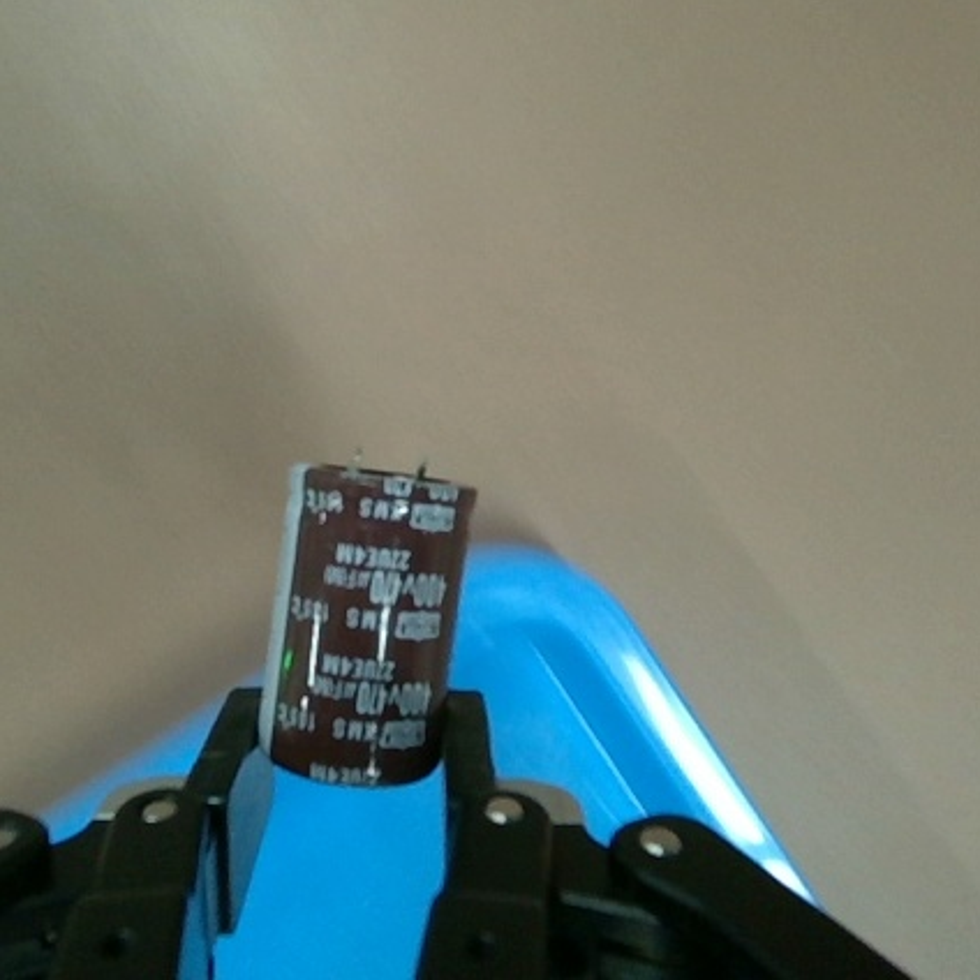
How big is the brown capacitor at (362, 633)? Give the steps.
Real size ≈ 4.7 cm
Edge pixels: (341, 783), (386, 472)
Size in pixels = √((386 − 341)² + (783 − 472)²) = 314 px
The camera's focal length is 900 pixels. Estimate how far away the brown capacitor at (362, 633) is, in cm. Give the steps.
Distance from the camera = focal length × real size ÷ size in pixels = 900 × 4.7 ÷ 314 = 13.5 cm
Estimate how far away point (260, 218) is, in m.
0.261
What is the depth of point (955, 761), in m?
0.250
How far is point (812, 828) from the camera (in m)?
0.249
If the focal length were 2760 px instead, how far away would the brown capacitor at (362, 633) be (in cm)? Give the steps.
Distance from the camera = focal length × real size ÷ size in pixels = 2760 × 4.7 ÷ 314 = 41.3 cm
